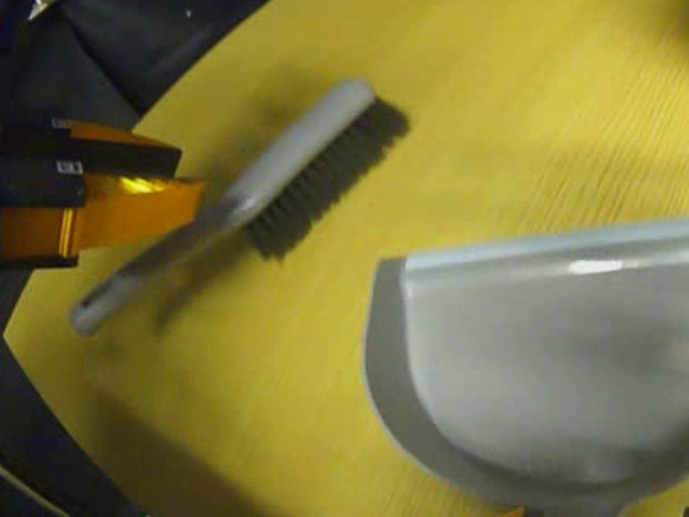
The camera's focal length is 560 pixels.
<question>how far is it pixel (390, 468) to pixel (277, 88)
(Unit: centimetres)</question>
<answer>40.8 cm.</answer>
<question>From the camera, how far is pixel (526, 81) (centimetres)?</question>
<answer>36.0 cm.</answer>
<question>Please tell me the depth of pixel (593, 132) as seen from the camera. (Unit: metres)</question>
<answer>0.307 m.</answer>
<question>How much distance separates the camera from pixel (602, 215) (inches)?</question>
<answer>10.8 in.</answer>
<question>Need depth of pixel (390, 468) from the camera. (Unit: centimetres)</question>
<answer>26.7 cm.</answer>
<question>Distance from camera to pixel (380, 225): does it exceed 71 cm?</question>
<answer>No.</answer>
